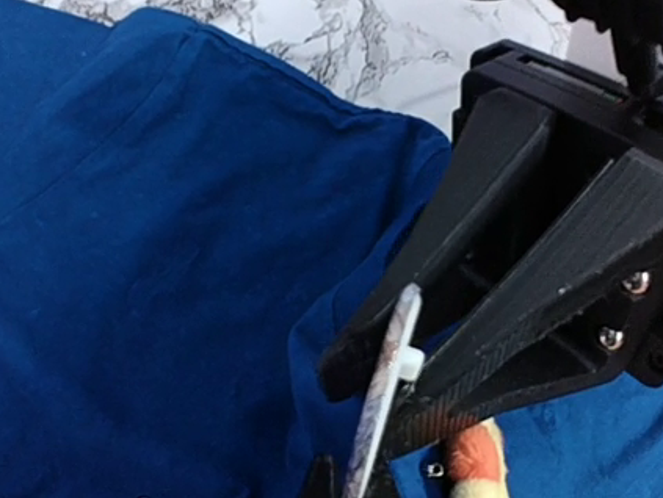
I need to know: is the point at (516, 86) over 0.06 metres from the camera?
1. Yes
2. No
1. Yes
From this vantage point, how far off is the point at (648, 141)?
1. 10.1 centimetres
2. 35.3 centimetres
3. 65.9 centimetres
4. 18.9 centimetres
1. 10.1 centimetres
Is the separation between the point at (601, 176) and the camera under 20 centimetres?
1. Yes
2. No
1. Yes
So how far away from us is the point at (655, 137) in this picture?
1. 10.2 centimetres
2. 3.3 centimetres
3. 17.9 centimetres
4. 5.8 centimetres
1. 10.2 centimetres
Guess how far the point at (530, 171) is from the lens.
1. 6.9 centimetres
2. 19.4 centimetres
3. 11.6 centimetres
3. 11.6 centimetres
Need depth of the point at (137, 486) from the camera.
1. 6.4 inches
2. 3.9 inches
1. 6.4 inches
